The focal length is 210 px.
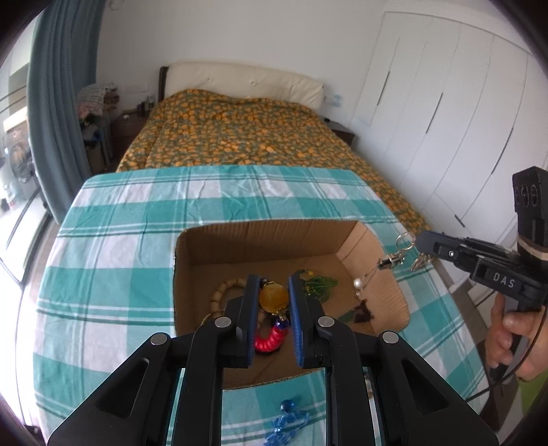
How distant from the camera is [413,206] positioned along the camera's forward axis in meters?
1.802

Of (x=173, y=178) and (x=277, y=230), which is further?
(x=173, y=178)

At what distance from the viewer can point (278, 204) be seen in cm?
48.3

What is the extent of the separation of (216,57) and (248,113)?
75.6 cm

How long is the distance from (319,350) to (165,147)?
1.415 metres

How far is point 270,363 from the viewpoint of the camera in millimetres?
239

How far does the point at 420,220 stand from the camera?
113.3 cm

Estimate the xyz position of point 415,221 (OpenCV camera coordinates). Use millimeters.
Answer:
(904, -38, 1114)

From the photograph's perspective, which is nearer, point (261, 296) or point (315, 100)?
point (261, 296)

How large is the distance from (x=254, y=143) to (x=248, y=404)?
1.436 metres

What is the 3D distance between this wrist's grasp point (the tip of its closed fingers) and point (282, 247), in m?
0.214

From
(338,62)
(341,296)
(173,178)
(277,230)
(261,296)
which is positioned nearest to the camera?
(261,296)

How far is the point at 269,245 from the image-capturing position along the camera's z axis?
1.085 feet

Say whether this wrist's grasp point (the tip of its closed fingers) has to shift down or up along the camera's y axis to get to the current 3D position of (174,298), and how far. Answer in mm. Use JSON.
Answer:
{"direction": "down", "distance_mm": 40}

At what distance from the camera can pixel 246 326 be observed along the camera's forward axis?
0.078m

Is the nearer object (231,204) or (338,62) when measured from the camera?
(231,204)

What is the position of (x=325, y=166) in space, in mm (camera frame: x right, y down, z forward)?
(353, -398, 1332)

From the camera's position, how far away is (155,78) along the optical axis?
149.8 cm

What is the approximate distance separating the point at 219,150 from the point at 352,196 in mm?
956

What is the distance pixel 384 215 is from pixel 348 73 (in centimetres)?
242.2

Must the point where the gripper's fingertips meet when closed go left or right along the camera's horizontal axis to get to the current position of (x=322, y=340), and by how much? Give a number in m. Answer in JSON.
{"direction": "right", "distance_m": 0.020}

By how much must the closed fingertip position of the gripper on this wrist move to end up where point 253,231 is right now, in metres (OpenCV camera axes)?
(-0.025, -0.029, 0.167)

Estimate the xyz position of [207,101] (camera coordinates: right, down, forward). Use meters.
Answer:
(-0.568, -1.112, 1.571)

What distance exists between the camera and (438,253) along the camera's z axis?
0.144m

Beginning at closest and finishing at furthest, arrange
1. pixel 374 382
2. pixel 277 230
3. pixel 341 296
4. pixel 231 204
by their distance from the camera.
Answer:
pixel 374 382, pixel 277 230, pixel 341 296, pixel 231 204

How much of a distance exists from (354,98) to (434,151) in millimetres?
1335

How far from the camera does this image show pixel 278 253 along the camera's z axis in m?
0.353
